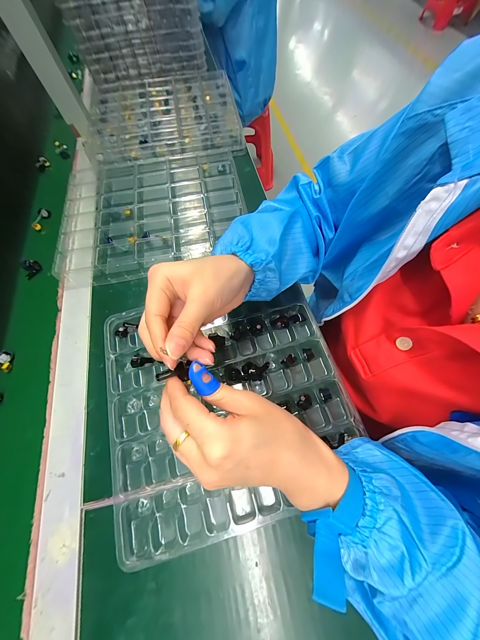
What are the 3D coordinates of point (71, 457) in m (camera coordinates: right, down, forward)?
(-0.185, 0.151, 0.260)

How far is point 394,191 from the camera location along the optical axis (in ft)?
0.698

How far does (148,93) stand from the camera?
1.714 ft

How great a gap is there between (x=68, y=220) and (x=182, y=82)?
46.0 centimetres

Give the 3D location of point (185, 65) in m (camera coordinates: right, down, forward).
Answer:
(-0.132, -0.615, 0.570)

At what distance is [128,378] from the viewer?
27.9cm

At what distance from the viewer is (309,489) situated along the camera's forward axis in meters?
0.167

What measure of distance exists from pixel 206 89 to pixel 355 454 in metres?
0.752

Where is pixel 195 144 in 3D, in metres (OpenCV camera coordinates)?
(-0.087, -0.341, 0.459)

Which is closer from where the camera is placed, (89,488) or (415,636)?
(415,636)

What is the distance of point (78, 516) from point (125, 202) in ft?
1.480

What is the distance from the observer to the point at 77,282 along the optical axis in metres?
0.347

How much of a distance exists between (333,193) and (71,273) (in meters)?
0.368

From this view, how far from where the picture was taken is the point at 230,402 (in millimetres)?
177

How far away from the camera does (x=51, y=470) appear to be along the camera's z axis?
0.255 m

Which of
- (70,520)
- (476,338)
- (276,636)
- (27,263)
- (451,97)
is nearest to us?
(476,338)

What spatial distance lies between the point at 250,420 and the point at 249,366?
111 mm

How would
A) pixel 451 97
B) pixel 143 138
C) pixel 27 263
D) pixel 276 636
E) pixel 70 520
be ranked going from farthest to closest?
pixel 143 138, pixel 27 263, pixel 70 520, pixel 276 636, pixel 451 97

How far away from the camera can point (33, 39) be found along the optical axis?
1.111ft

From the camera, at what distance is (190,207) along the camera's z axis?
16.21 inches

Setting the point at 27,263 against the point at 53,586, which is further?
the point at 27,263

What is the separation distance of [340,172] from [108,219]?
0.366 meters
